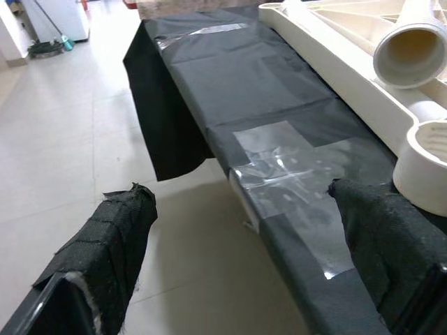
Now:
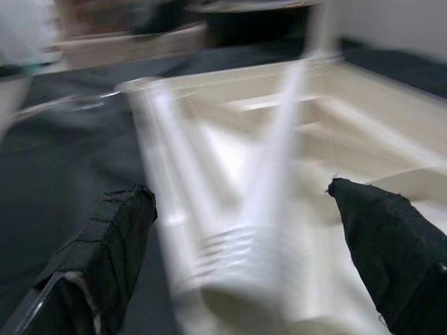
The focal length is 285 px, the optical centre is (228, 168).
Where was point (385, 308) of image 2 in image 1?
on the gripper
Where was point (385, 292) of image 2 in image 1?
on the gripper
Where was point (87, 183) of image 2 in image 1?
[282, 67]
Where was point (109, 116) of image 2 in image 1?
[256, 33]
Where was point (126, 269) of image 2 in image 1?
on the gripper
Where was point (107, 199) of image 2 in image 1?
on the gripper
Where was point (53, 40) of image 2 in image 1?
out of view
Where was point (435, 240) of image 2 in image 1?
on the gripper
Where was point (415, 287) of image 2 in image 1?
on the gripper
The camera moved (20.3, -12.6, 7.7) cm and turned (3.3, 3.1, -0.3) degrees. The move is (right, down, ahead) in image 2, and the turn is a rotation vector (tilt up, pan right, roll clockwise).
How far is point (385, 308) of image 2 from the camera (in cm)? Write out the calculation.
Match in image 1: it moves with the camera, so can't triangulate
Depth ≈ 7.3 cm
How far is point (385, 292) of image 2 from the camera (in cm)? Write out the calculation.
Match in image 1: it moves with the camera, so can't triangulate
Depth ≈ 7.3 cm
